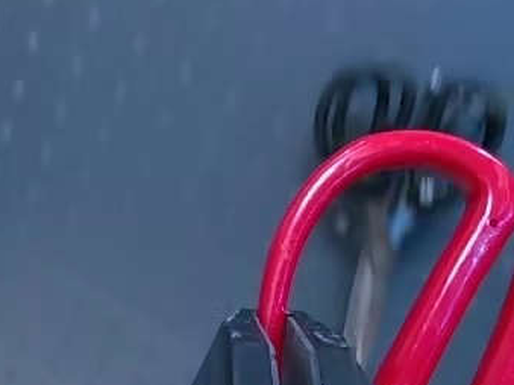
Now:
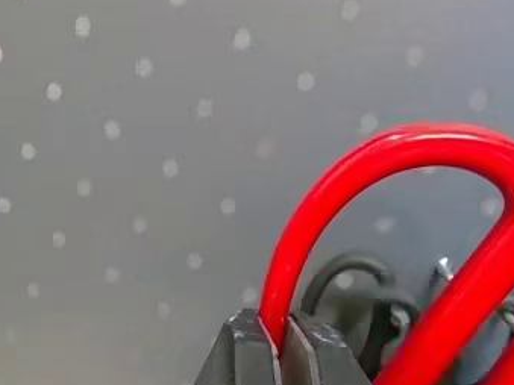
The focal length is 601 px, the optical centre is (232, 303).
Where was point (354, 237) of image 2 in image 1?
[363, 52]
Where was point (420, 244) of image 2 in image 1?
[417, 53]
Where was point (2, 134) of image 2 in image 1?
out of view
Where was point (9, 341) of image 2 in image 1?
[90, 177]
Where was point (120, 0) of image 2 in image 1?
out of view
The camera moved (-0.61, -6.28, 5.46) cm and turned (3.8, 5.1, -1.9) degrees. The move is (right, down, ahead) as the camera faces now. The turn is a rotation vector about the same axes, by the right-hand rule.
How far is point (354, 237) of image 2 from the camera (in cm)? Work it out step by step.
In image 1: (363, 52)
Lens distortion: small
Without the rotation = (363, 52) rotated by (-3.8, -5.1, 1.9) degrees = (313, 104)
Disparity in y = 104 - 237 = -133 px
Pixels from centre = 104 - 303 = -199 px
Depth = (focal length * move down - pixels from centre * move ahead) / disparity = (601 * (-6.28) - (-199) * 5.46) / (-133) = (-3774.28 - (-1086.54)) / (-133) = -2687.74 / (-133) = 20.2 cm
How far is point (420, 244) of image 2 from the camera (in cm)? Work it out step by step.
In image 1: (417, 53)
Lens distortion: small
Without the rotation = (417, 53) rotated by (-3.8, -5.1, 1.9) degrees = (363, 109)
Disparity in y = 109 - 244 = -135 px
Pixels from centre = 109 - 303 = -194 px
Depth = (focal length * move down - pixels from centre * move ahead) / disparity = (601 * (-6.28) - (-194) * 5.46) / (-135) = (-3774.28 - (-1059.24)) / (-135) = -2715.04 / (-135) = 20.1 cm
